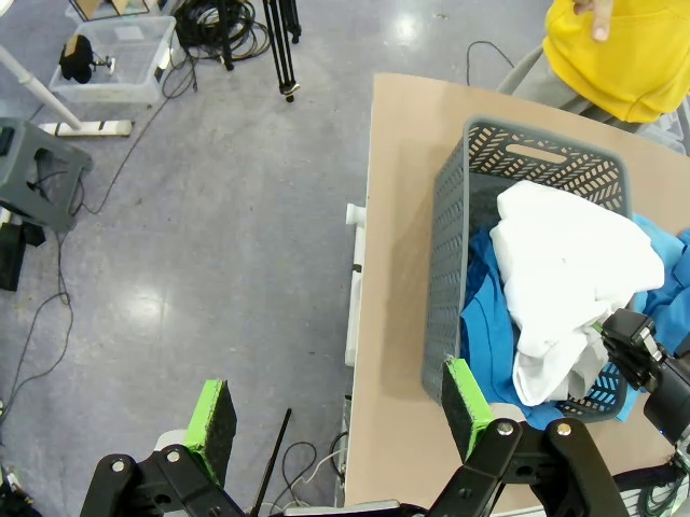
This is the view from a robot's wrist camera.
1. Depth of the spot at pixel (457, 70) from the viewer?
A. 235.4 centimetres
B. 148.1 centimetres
B
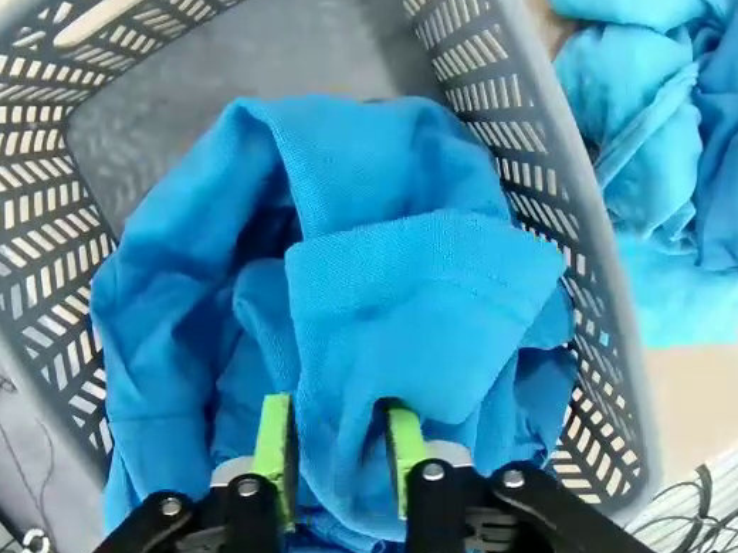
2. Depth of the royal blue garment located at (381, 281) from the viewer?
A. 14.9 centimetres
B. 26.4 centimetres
A
